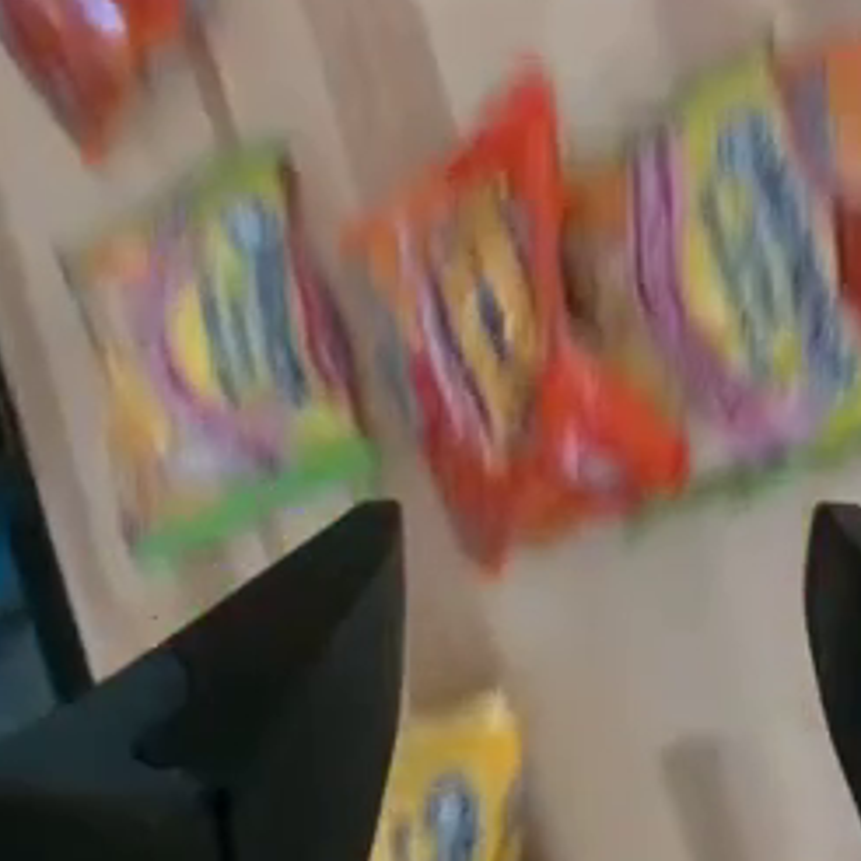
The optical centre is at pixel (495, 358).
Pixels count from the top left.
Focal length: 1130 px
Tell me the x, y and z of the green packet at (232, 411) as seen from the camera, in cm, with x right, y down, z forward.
(-10.5, 1.9, 42.9)

